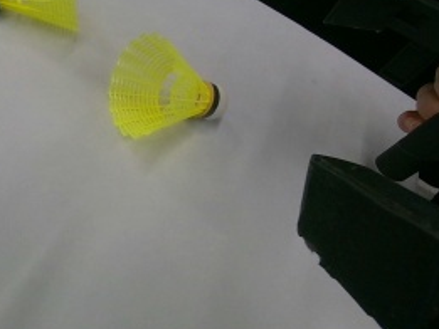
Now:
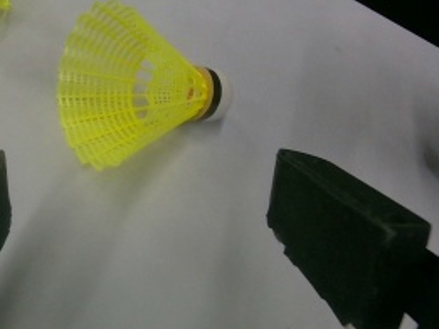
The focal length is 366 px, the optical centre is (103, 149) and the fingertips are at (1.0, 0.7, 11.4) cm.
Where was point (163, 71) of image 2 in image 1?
[181, 81]
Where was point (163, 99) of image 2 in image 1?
[179, 100]
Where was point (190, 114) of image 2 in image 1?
[196, 111]
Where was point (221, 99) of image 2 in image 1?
[218, 104]
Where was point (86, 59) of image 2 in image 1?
[131, 70]
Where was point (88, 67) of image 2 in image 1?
[131, 75]
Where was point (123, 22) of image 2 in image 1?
[159, 47]
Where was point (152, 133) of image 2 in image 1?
[169, 121]
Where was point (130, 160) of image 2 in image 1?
[154, 139]
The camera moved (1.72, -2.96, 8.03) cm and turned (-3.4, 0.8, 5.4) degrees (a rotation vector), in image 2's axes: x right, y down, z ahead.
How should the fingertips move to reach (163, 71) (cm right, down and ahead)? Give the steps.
Same point in image 1: (181, 81)
Lens distortion: small
Corrected for the turn = (181, 81) rotated by (3.4, -0.8, -5.4) degrees = (169, 52)
Parallax in y = 52 − 71 = -19 px
Pixels from centre = 52 − 149 = -97 px
Depth = (focal length × move down − pixels from centre × move ahead) ÷ parallax = (366 × (-2.96) − (-97) × 8.03) ÷ (-19) = (-1083.36 − (-778.91)) ÷ (-19) = -304.45 ÷ (-19) = 16.0 cm
Right of the camera = (x − centre x) × depth ÷ focal length = (163 − 103) × 16.0 ÷ 366 = 2.6 cm
Down from the camera = (y − centre y) × depth ÷ focal length = (71 − 149) × 16.0 ÷ 366 = -3.4 cm
From the fingertips = (right, down, depth) − fingertips = (2.6, -3.4, 16.0) − (1.0, 0.7, 11.4) = (1.6, -4.1, 4.6) cm
Would the fingertips close on that exact spot? no
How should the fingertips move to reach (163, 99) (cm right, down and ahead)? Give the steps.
Same point in image 1: (179, 100)
Lens distortion: small
Corrected for the turn = (179, 100) rotated by (3.4, -0.8, -5.4) degrees = (168, 71)
Parallax in y = 71 − 99 = -28 px
Pixels from centre = 71 − 149 = -78 px
Depth = (focal length × move down − pixels from centre × move ahead) ÷ parallax = (366 × (-2.96) − (-78) × 8.03) ÷ (-28) = (-1083.36 − (-626.34)) ÷ (-28) = -457.02 ÷ (-28) = 16.3 cm
Right of the camera = (x − centre x) × depth ÷ focal length = (163 − 103) × 16.3 ÷ 366 = 2.7 cm
Down from the camera = (y − centre y) × depth ÷ focal length = (99 − 149) × 16.3 ÷ 366 = -2.2 cm
From the fingertips = (right, down, depth) − fingertips = (2.7, -2.2, 16.3) − (1.0, 0.7, 11.4) = (1.7, -2.9, 4.9) cm
Would the fingertips close on that exact spot? no
